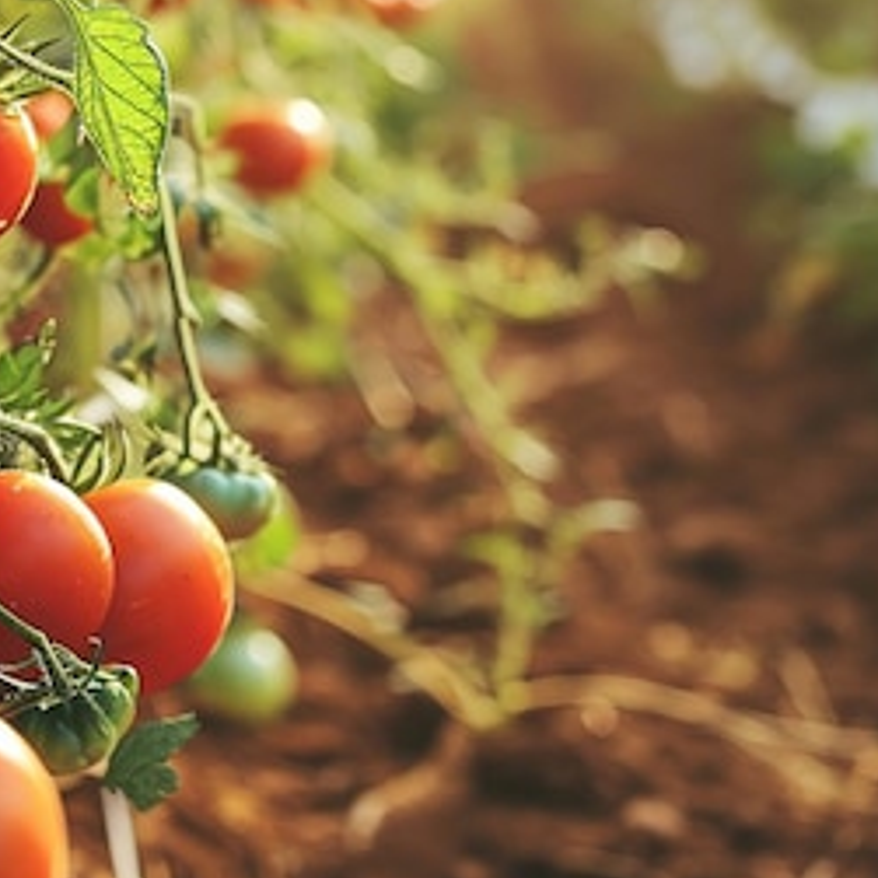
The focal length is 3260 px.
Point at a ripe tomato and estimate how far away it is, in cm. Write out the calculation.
Position in the image: (162, 582)
Edge pixels: (148, 480), (176, 680)
Size in the image = √((176 - 148)² + (680 - 480)²) = 202 px
Real size ≈ 5.7 cm
Distance = focal length · real size / size in the image = 3260 · 5.7 / 202 = 92.0 cm
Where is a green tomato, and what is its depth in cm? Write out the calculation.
Position in the image: (78, 718)
Edge pixels: (29, 743), (141, 690)
Size in the image = √((141 - 29)² + (743 - 690)²) = 124 px
Real size ≈ 3.3 cm
Distance = focal length · real size / size in the image = 3260 · 3.3 / 124 = 86.8 cm
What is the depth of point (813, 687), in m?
1.979
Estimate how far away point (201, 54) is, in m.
1.778
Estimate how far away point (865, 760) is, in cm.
183.2
